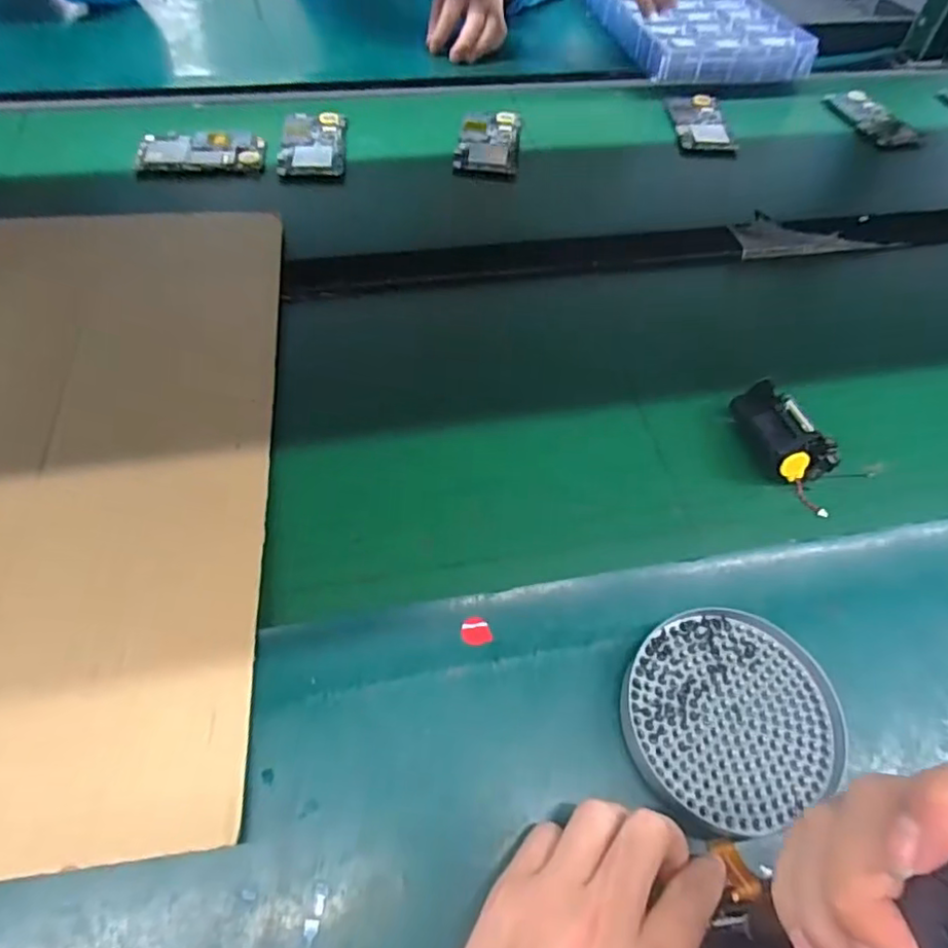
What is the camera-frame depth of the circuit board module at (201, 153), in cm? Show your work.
Edge pixels: (137, 152), (265, 152)
Actual size across the view ≈ 13.1 cm
Size in the image = 265 - 137 = 128 px
Focal length ≈ 630 px
Distance from the camera = focal length · actual size / size in the image = 630 · 13.1 / 128 = 64.5 cm
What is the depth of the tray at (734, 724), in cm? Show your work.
Edge pixels: (733, 609), (733, 840)
Actual size across the view ≈ 12.6 cm
Size in the image = 840 - 609 = 231 px
Distance from the camera = focal length · actual size / size in the image = 630 · 12.6 / 231 = 34.4 cm
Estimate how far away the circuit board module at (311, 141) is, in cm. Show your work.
Edge pixels: (276, 156), (346, 156)
Actual size across the view ≈ 7.3 cm
Size in the image = 346 - 276 = 70 px
Distance from the camera = focal length · actual size / size in the image = 630 · 7.3 / 70 = 65.7 cm
